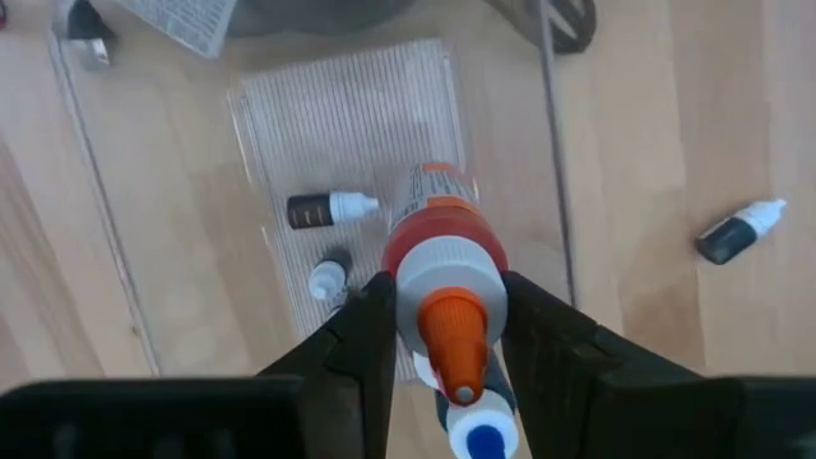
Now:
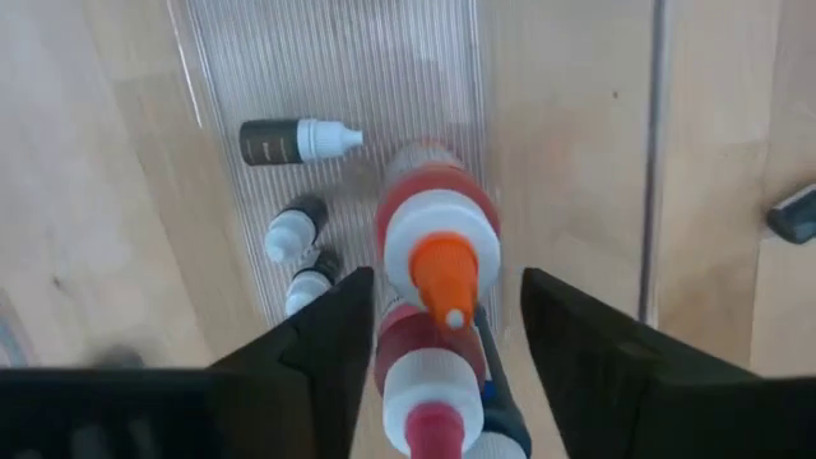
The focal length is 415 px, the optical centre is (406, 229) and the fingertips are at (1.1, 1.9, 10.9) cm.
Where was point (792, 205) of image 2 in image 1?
[711, 235]
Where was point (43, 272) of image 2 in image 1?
[125, 323]
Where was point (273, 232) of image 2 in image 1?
[315, 278]
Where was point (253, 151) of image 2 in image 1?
[297, 218]
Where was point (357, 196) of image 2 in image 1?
[375, 249]
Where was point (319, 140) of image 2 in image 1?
[346, 207]
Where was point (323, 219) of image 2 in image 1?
[349, 267]
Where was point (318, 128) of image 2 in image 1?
[344, 198]
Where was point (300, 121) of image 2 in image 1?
[331, 194]
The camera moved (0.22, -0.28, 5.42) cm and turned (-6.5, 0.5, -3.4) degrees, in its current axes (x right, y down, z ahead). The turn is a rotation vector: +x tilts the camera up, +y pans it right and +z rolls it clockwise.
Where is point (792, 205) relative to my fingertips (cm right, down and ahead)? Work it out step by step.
Match in image 1: (711, 235)
Lens distortion: small
Corrected for the turn = (711, 235) rotated by (6.5, -0.5, 3.4) degrees = (707, 206)
Parallax in x = 707 − 792 = -85 px
Pixels from centre = 707 − 406 = 301 px
Depth = (focal length × move right − pixels from centre × move ahead) ÷ parallax = (415 × 0.22 − 301 × 5.42) ÷ (-85) = (91.3 − 1631.42) ÷ (-85) = -1540.12 ÷ (-85) = 18.1 cm
Right of the camera ≈ 17.1 cm
Down from the camera ≈ -1.1 cm
From the fingertips = (right, down, depth) − fingertips = (17.1, -1.1, 18.1) − (1.1, 1.9, 10.9) = (16.0, -3.0, 7.2) cm
If I closed now, would that point be between the fingertips? no
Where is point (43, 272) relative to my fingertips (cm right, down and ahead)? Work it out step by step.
Match in image 1: (125, 323)
Lens distortion: small
Corrected for the turn = (125, 323) rotated by (6.5, -0.5, 3.4) degrees = (121, 258)
Parallax in x = 121 − 43 = 78 px
Pixels from centre = 121 − 406 = -285 px
Depth = (focal length × move right − pixels from centre × move ahead) ÷ parallax = (415 × 0.22 − (-285) × 5.42) ÷ 78 = (91.3 − (-1544.7)) ÷ 78 = 1636 ÷ 78 = 21.0 cm
Right of the camera ≈ -18.6 cm
Down from the camera ≈ 2.2 cm
From the fingertips = (right, down, depth) − fingertips = (-18.6, 2.2, 21.0) − (1.1, 1.9, 10.9) = (-19.7, 0.3, 10.1) cm
If I closed now, would that point be between the fingertips? no
